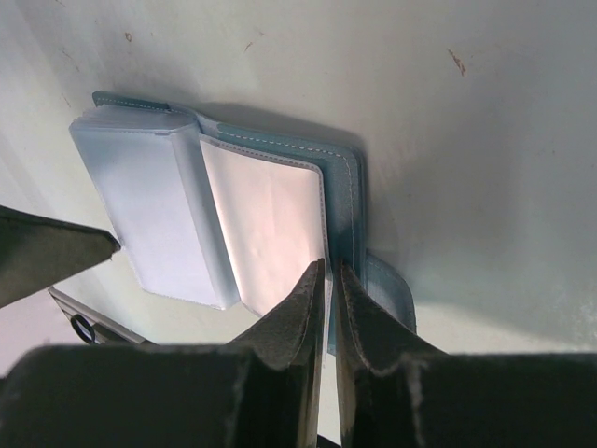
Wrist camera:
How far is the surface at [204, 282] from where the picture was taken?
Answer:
20.1 centimeters.
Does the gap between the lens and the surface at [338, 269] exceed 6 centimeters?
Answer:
Yes.
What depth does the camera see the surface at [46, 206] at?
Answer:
43.3 centimeters.
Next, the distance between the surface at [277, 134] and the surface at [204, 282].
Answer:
9.3 centimeters.
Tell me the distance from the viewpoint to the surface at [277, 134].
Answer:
14.1 centimeters.
